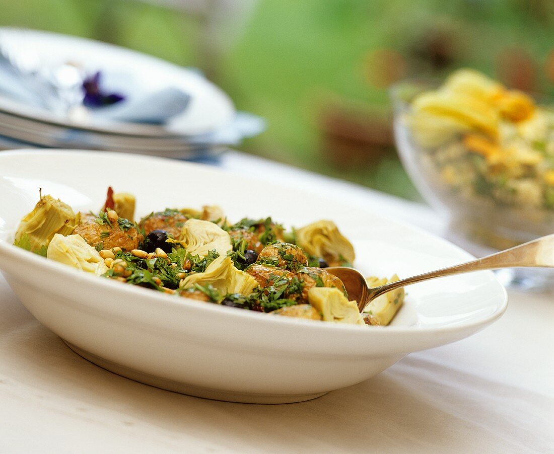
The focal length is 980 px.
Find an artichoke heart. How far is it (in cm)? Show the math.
Pixel: (222, 278)
Opposite edges: (184, 278), (257, 282)
Apparent size = √((257 - 184)² + (282 - 278)²) = 73 px
Real size ≈ 4.1 cm
Distance from the camera = focal length · real size / apparent size = 980 · 4.1 / 73 = 55.0 cm
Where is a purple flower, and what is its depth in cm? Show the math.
Pixel: (97, 93)
Opposite edges: (82, 82), (114, 103)
Apparent size = √((114 - 82)² + (103 - 82)²) = 38 px
Real size ≈ 3.6 cm
Distance from the camera = focal length · real size / apparent size = 980 · 3.6 / 38 = 92.8 cm
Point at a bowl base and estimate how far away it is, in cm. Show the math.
Pixel: (190, 387)
Opposite edges: (64, 341), (323, 394)
Apparent size = √((323 - 64)² + (394 - 341)²) = 264 px
Real size ≈ 14.3 cm
Distance from the camera = focal length · real size / apparent size = 980 · 14.3 / 264 = 53.1 cm
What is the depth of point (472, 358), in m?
0.669
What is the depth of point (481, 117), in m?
0.845
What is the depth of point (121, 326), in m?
0.481
